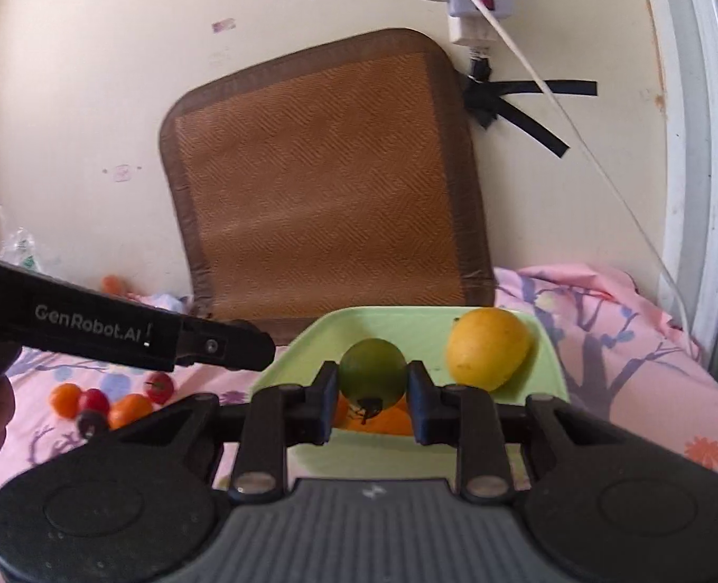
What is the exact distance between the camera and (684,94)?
0.30 meters

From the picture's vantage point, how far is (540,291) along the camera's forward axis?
40.0 centimetres

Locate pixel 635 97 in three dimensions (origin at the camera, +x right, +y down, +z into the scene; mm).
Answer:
(339, -235, 352)

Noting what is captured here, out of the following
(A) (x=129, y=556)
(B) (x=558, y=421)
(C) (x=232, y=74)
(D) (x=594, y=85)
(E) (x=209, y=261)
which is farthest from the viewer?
(E) (x=209, y=261)

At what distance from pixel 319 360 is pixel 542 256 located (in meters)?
0.30

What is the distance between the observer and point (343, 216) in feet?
1.45

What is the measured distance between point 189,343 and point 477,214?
13.97 inches

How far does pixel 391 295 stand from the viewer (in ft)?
1.48

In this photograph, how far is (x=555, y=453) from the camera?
0.208 ft

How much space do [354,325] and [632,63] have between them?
0.46 metres

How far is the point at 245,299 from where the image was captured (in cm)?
50.0

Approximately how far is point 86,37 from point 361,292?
2.023 ft

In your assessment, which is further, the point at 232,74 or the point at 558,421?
the point at 232,74

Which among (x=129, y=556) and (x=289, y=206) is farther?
(x=289, y=206)

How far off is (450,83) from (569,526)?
1.408 ft

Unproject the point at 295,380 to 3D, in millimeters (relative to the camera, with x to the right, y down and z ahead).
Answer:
(-43, 60, 259)

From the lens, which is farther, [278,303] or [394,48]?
[278,303]

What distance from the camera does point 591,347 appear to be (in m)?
0.29

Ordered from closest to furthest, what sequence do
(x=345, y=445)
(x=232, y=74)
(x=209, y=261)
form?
(x=345, y=445) < (x=232, y=74) < (x=209, y=261)

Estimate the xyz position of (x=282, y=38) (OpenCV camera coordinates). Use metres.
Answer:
(-0.095, -0.307, 0.404)

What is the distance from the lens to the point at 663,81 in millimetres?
328

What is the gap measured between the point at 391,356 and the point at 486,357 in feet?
0.44

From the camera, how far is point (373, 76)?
38.8 cm
